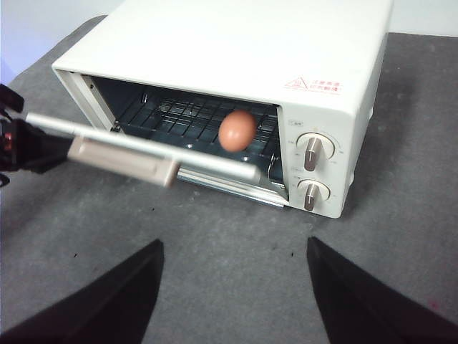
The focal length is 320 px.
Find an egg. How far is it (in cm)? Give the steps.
Position in the image: (237, 128)
Edge pixels: (222, 146), (252, 115)
Span in the image = √((252 - 222)² + (146 - 115)²) = 43 px
True span ≈ 5.4 cm
Depth = focal length × true span / span in the image = 320 × 5.4 / 43 = 40.2 cm
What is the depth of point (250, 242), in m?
0.427
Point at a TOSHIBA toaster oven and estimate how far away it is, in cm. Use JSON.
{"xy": [156, 75], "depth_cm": 33.8}
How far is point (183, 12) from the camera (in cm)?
41.4
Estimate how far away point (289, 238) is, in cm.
42.1
